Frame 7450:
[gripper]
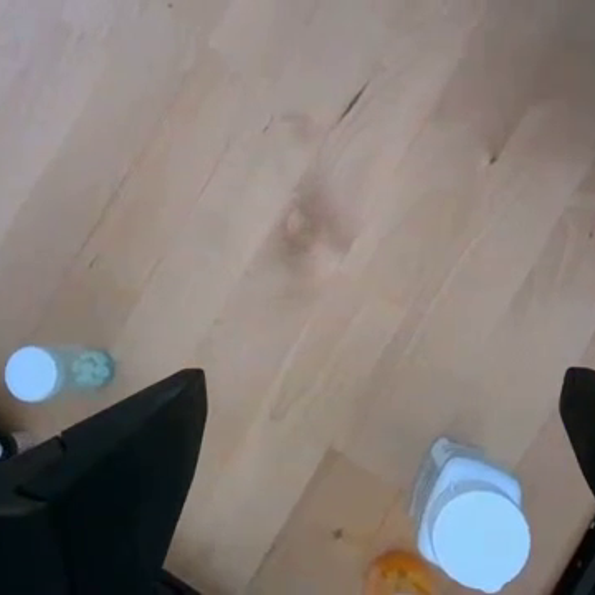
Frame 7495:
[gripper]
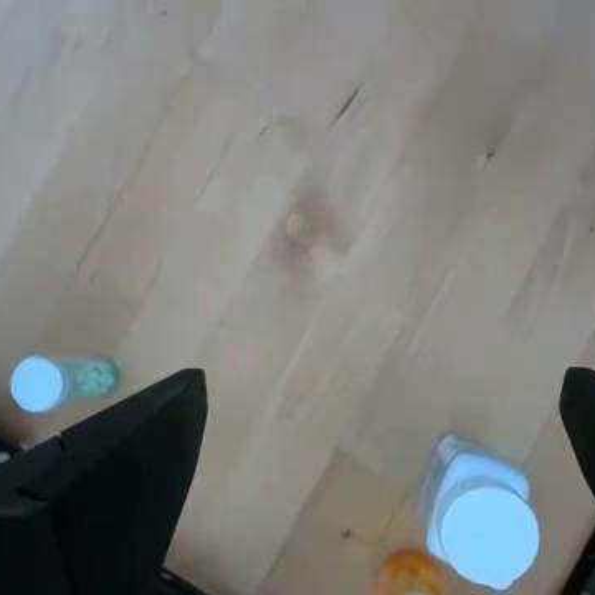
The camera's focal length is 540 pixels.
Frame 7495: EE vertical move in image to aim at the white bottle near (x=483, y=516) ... Down.
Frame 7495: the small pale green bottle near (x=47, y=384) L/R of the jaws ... Left.
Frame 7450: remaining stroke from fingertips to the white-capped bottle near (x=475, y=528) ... 7 cm.
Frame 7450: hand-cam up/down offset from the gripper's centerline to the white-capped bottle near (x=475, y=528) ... Down by 10 cm.
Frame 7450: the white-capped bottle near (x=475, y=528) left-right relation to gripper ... Right.
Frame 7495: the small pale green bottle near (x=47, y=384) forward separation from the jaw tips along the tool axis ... 13 cm.
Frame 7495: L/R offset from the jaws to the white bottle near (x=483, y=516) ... Right by 5 cm.
